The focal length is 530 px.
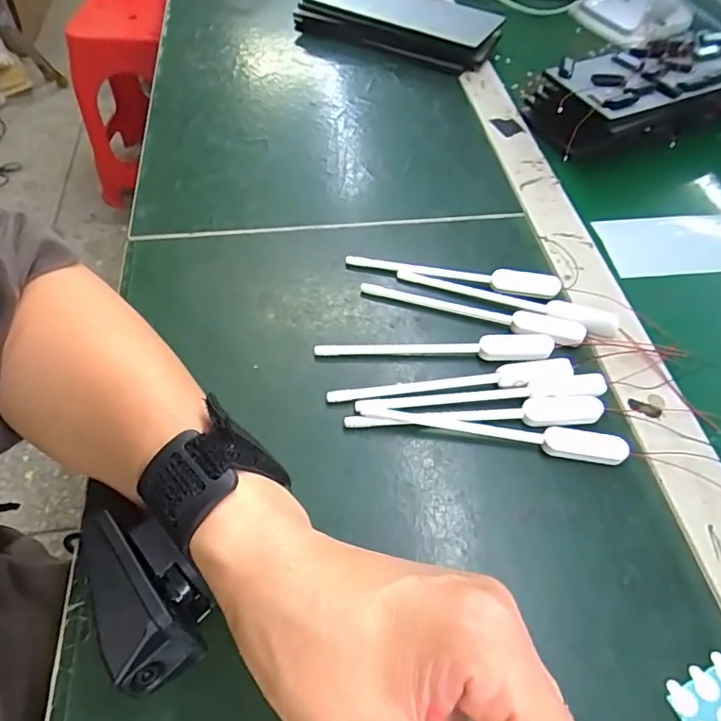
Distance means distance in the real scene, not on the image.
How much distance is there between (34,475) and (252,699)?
3.222ft

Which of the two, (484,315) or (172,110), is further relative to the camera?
(172,110)

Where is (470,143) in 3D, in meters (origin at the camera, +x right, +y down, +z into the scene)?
(0.096, -0.188, 0.458)

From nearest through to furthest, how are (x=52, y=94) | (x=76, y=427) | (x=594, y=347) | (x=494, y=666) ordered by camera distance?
(x=494, y=666) → (x=76, y=427) → (x=594, y=347) → (x=52, y=94)

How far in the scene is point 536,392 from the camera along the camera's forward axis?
30.5 centimetres

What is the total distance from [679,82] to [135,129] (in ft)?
4.973

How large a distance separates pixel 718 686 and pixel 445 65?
1.773 ft

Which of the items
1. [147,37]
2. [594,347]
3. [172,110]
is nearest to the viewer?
[594,347]

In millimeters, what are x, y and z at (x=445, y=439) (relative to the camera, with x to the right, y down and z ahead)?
(48, 45, 299)

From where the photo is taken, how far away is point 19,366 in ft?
0.778

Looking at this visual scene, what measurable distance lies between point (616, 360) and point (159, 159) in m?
0.379

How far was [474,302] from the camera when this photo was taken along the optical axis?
0.351m

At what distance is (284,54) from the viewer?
0.547 metres

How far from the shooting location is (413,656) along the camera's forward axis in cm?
14.4

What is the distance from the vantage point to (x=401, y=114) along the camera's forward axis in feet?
1.585

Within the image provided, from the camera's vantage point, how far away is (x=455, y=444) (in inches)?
11.68

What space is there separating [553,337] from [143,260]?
0.282 meters

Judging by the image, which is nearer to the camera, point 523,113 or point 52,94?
point 523,113

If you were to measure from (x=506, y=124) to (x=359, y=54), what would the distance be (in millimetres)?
190

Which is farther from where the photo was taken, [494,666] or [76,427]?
[76,427]

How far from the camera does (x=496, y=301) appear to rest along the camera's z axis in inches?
13.79

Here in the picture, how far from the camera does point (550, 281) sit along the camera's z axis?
1.148 ft

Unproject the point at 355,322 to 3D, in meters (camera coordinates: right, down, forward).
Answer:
(-0.003, -0.025, 0.343)
